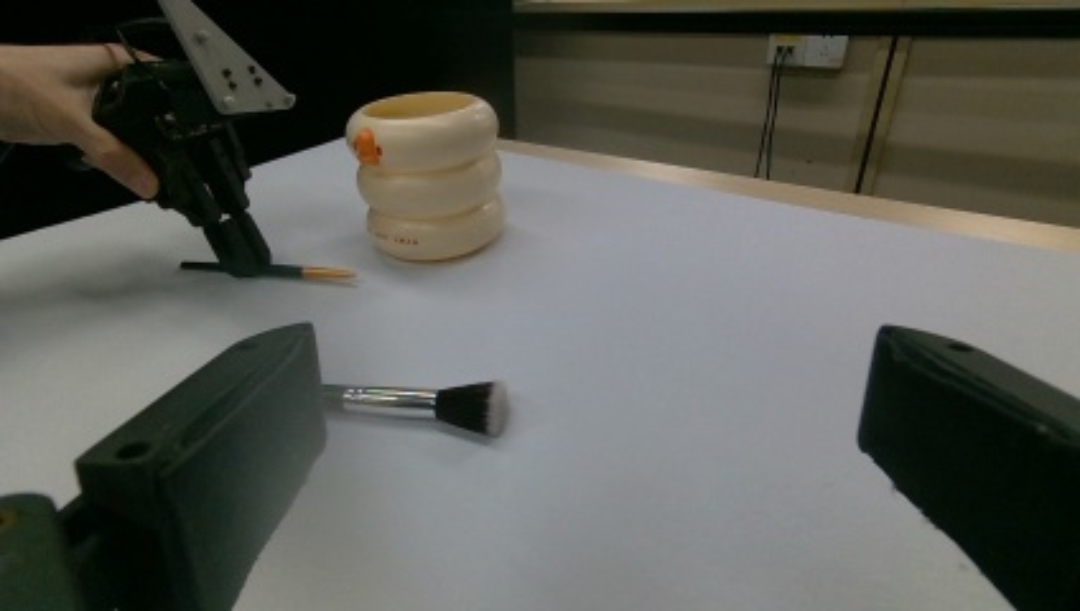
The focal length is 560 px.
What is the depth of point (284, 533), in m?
0.209
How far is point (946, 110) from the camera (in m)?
1.228
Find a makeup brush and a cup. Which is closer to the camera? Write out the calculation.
Makeup brush: pixel (467, 406), depth ≈ 24.3 cm
Cup: pixel (421, 136), depth ≈ 33.9 cm
Compare the depths: 24.3 < 33.9
Closer to the camera: makeup brush
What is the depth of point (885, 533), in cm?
19.2
